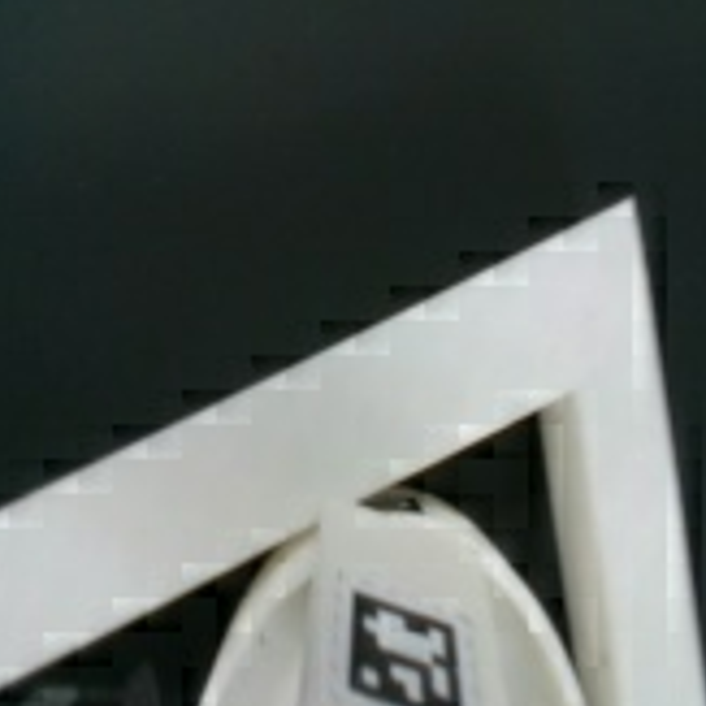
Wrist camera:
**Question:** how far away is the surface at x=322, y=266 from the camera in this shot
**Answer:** Along the camera's viewing axis, the surface at x=322, y=266 is 180 millimetres out.

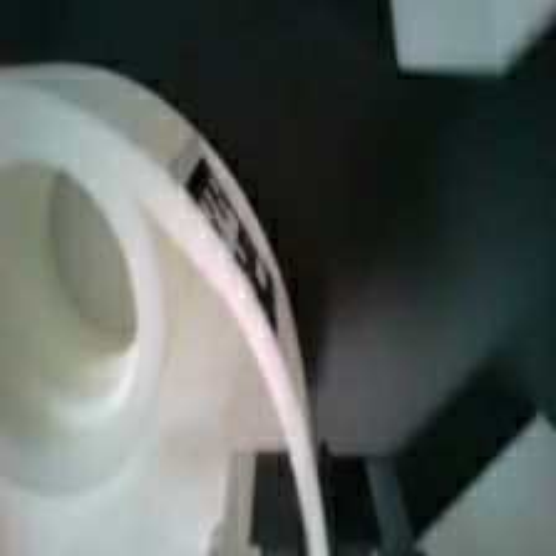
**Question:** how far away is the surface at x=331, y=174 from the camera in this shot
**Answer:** Along the camera's viewing axis, the surface at x=331, y=174 is 92 millimetres out.

